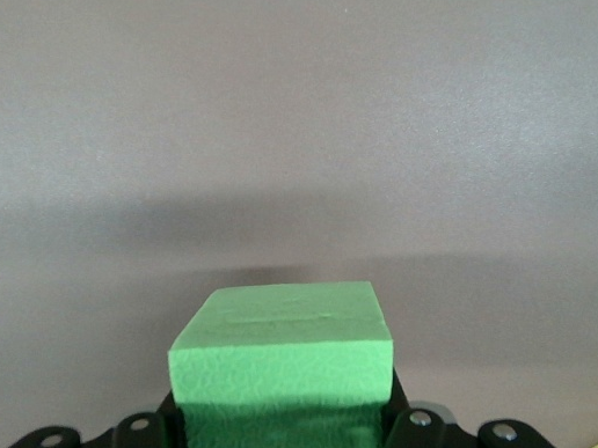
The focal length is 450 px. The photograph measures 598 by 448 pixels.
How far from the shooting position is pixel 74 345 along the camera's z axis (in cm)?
27.9

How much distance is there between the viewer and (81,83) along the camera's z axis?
0.857 ft

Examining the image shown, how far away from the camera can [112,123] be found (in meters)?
0.262

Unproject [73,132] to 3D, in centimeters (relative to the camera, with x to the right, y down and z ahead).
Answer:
(-13.1, -5.3, 26.5)

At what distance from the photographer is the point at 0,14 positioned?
262 millimetres

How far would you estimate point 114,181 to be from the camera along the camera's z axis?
26.5 cm

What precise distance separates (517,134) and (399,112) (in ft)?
0.216

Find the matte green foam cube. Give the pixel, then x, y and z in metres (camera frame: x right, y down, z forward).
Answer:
(282, 377), at (-0.004, 0.042, 0.123)

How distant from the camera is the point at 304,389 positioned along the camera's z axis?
4.84 inches

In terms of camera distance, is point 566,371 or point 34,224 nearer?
point 566,371

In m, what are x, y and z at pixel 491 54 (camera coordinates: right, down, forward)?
(0.105, -0.092, 0.235)

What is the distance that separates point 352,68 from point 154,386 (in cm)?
22.0

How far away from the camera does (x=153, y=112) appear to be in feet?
0.848

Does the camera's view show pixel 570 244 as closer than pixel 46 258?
Yes

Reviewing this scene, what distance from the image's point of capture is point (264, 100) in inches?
9.88

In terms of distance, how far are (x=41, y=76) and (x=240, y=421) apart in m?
0.238

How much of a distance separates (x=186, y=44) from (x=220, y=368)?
195mm

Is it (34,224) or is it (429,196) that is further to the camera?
(34,224)
